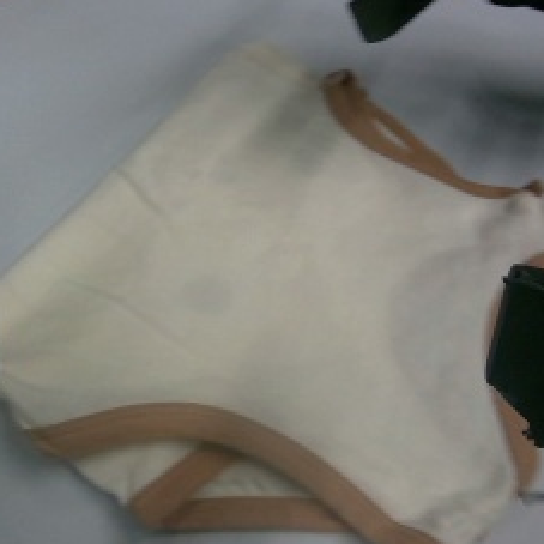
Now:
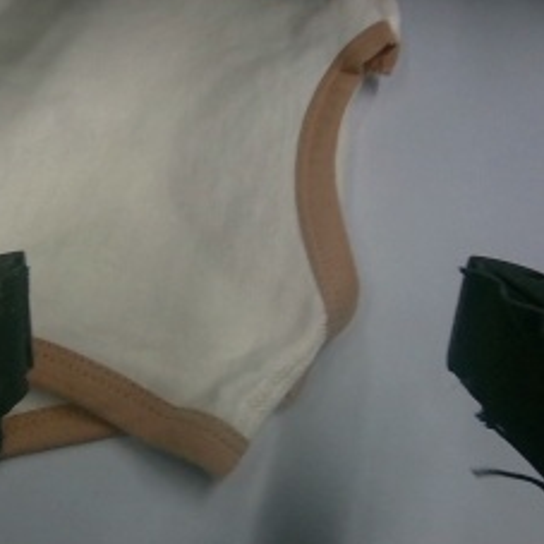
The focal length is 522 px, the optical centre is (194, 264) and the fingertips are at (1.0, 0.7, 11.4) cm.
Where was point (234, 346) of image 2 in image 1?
[443, 486]
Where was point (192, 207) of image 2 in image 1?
[410, 365]
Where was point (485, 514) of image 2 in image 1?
out of view
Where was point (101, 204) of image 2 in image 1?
[341, 346]
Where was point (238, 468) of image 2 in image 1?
out of view
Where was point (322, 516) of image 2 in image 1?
out of view
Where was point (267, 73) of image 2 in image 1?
[461, 265]
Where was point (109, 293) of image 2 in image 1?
[348, 419]
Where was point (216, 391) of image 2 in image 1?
[435, 520]
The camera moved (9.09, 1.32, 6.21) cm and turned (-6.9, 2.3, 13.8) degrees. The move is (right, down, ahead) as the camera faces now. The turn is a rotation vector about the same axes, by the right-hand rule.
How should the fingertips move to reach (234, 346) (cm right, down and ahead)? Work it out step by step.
Same point in image 1: (443, 486)
Lens distortion: small
With the camera's turn undone = (443, 486) rotated by (6.9, -2.3, -13.8) degrees = (445, 354)
Parallax in x = 445 - 234 = 211 px
Pixels from centre = 445 - 194 = 251 px
Depth = (focal length * move right - pixels from centre * move ahead) / parallax = (522 * 9.09 - 251 * 6.21) / 211 = (4744.98 - 1558.71) / 211 = 3186.27 / 211 = 15.1 cm
Right of the camera = (x - centre x) * depth / focal length = (234 - 194) * 15.1 / 522 = 1.2 cm
Down from the camera = (y - centre y) * depth / focal length = (346 - 264) * 15.1 / 522 = 2.4 cm
From the fingertips = (right, down, depth) - fingertips = (1.2, 2.4, 15.1) - (1.0, 0.7, 11.4) = (0.2, 1.7, 3.7) cm
Between the fingers? no
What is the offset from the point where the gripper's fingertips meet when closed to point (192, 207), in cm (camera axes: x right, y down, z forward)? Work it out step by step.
Same point in image 1: (410, 365)
Lens distortion: small
With the camera's turn undone = (410, 365) rotated by (6.9, -2.3, -13.8) degrees = (394, 250)
Parallax in x = 394 - 192 = 202 px
Pixels from centre = 394 - 194 = 200 px
Depth = (focal length * move right - pixels from centre * move ahead) / parallax = (522 * 9.09 - 200 * 6.21) / 202 = (4744.98 - 1242) / 202 = 3502.98 / 202 = 17.3 cm
Right of the camera = (x - centre x) * depth / focal length = (192 - 194) * 17.3 / 522 = -0.1 cm
Down from the camera = (y - centre y) * depth / focal length = (207 - 264) * 17.3 / 522 = -1.9 cm
From the fingertips = (right, down, depth) - fingertips = (-0.1, -1.9, 17.3) - (1.0, 0.7, 11.4) = (-1.1, -2.6, 5.9) cm
Between the fingers? no
